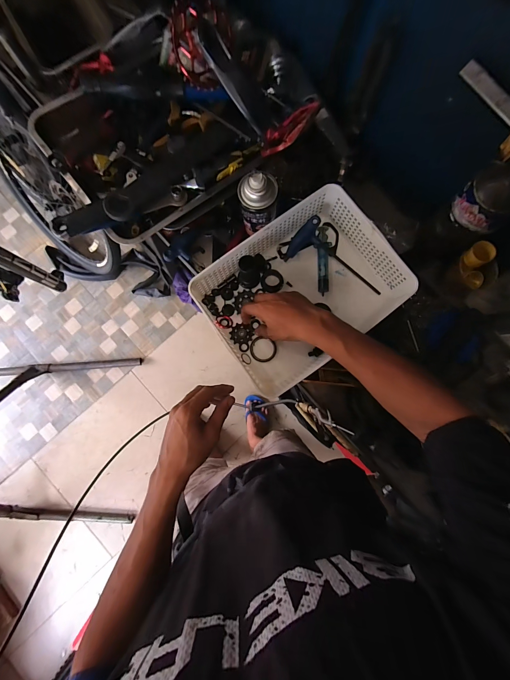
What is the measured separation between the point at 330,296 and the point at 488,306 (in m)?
0.297

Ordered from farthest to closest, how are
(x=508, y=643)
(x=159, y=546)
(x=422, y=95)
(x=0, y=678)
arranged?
(x=0, y=678), (x=422, y=95), (x=159, y=546), (x=508, y=643)

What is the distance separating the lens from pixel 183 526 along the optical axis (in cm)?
48.6

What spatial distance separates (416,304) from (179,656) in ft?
2.017

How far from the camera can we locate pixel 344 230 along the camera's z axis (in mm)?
560

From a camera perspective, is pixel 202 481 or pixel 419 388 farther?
pixel 202 481

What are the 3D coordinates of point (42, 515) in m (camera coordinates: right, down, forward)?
(-0.942, 0.779, 1.265)

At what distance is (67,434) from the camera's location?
1.374 meters

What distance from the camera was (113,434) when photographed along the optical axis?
138.7 cm

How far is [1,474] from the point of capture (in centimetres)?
134.2

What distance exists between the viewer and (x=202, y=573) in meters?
0.301

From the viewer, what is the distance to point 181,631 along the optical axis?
8.88 inches

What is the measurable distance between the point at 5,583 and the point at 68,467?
524 millimetres

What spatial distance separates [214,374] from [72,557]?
1.032m

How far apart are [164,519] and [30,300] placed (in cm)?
149.9

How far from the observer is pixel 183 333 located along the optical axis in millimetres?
1448

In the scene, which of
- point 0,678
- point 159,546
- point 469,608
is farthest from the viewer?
point 0,678

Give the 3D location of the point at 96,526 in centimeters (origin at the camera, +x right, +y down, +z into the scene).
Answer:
(-73.1, 86.1, 131.7)

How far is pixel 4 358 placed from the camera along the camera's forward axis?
1401 mm

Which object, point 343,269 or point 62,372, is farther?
point 62,372

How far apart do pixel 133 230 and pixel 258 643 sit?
1.832ft

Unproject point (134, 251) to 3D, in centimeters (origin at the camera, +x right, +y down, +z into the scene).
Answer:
(-59.7, -44.0, 141.6)

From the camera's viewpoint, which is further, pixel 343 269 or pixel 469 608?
pixel 343 269
